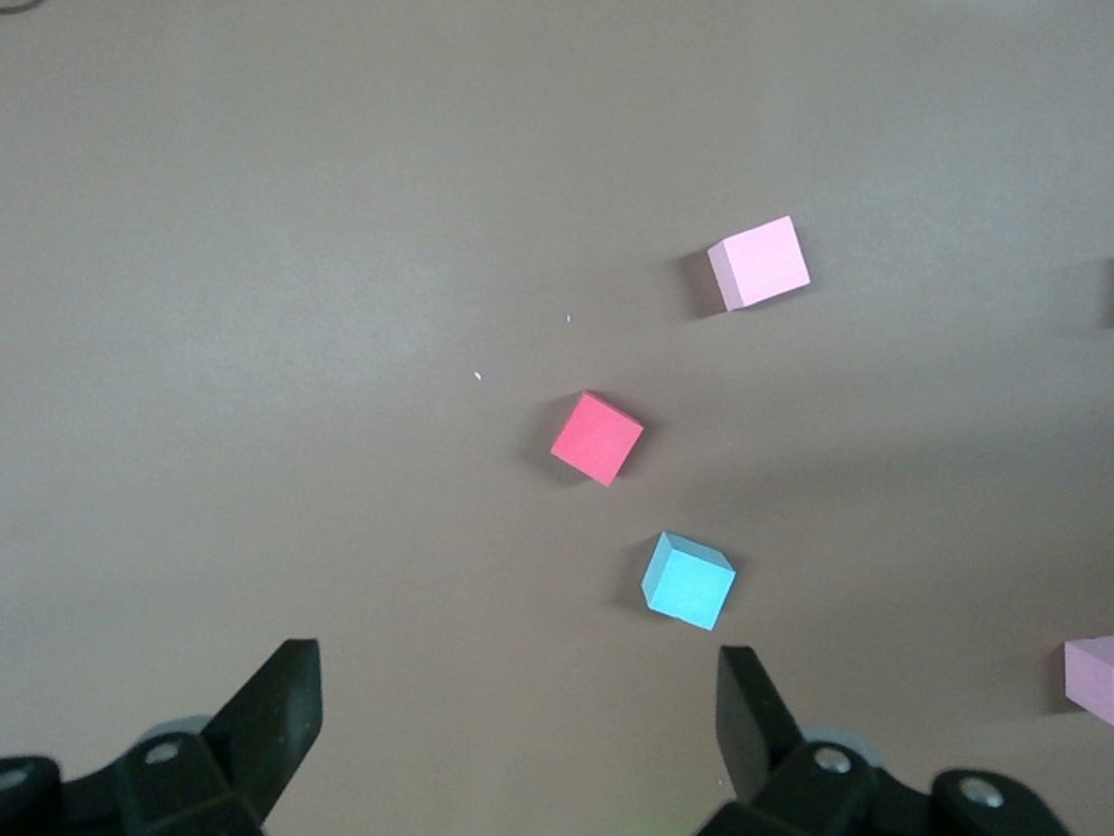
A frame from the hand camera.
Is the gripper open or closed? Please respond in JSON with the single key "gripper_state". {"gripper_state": "open"}
Please tell me the depth of the light blue cube located at (686, 580) as seen from the camera. I need it in millimetres. No need to be exact. Say it as you would aloud. six hundred nine millimetres
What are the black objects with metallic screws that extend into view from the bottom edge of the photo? The gripper's fingers
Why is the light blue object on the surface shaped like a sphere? The light blue object is not a sphere; it is a cube.
The red block located at (597, 438): how wide in millimetres? No need to be exact. Say it as you would aloud. sixty-five millimetres
